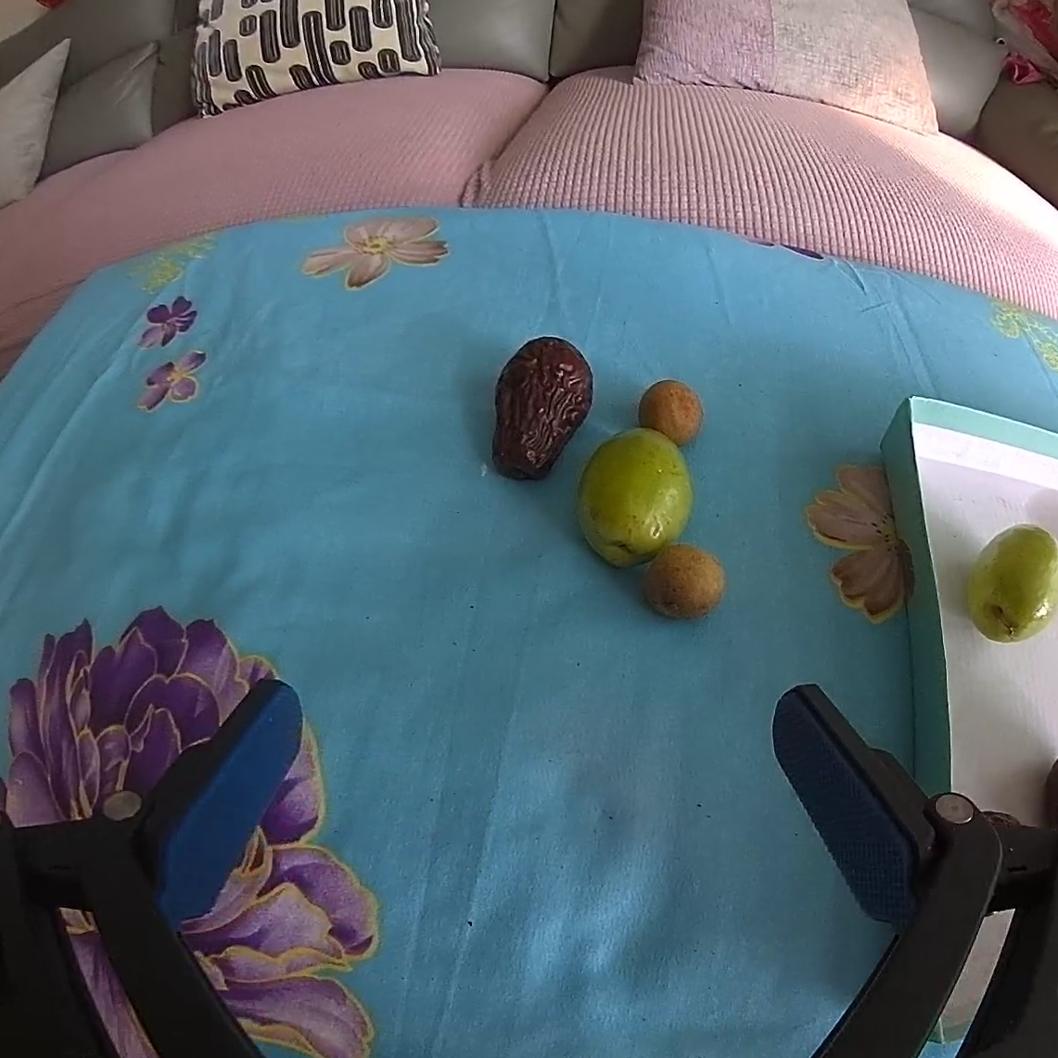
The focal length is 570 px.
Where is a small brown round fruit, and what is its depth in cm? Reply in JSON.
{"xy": [685, 577], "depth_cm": 16.8}
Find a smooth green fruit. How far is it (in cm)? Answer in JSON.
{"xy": [633, 505], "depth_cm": 17.6}
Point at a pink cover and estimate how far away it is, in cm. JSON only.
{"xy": [762, 167], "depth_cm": 36.8}
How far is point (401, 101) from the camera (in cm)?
51.6
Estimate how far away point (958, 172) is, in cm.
39.2
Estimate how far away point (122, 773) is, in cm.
14.7
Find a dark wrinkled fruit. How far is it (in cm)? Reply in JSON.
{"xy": [546, 384], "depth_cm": 20.6}
